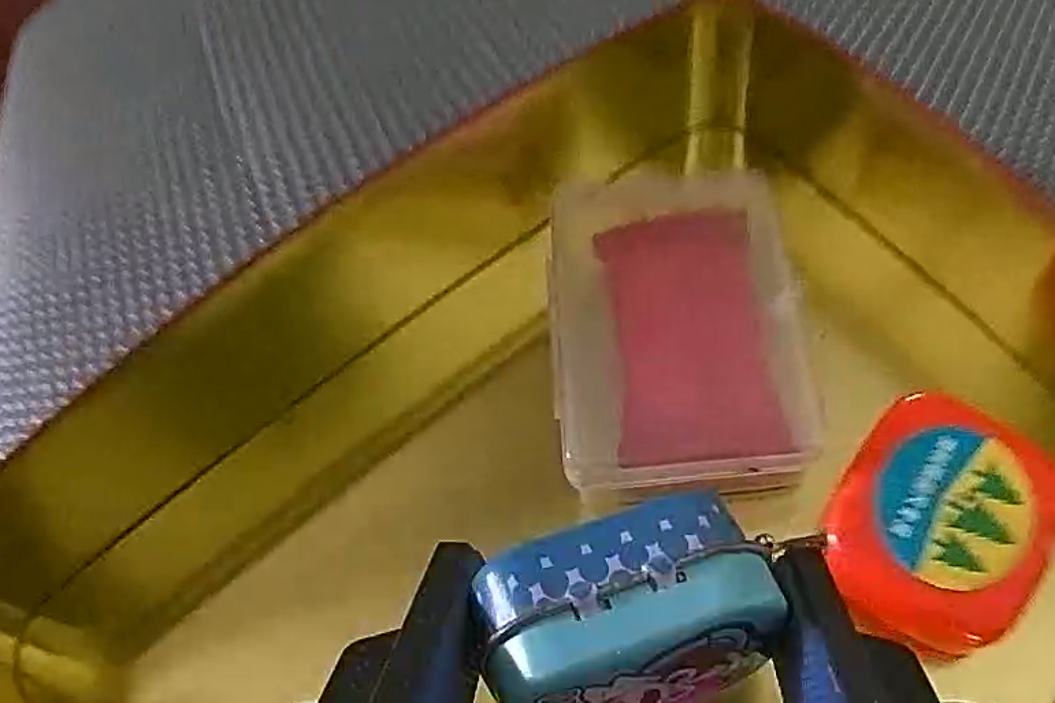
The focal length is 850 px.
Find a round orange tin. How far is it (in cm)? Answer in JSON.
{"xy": [947, 525], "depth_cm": 14.2}
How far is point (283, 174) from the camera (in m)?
0.244
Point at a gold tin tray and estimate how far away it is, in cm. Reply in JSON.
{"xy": [112, 519], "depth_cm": 15.2}
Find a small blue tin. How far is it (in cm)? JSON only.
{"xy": [632, 635], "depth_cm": 10.0}
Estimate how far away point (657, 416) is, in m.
0.166
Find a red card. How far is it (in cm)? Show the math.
Position in the image: (680, 348)
Edges: (617, 346), (764, 330)
Span in pixels = √((764 - 617)² + (346 - 330)²) = 148 px
Physical span ≈ 3.1 cm
Depth = focal length × physical span / span in pixels = 850 × 3.1 / 148 = 17.8 cm
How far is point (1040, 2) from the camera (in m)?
0.272
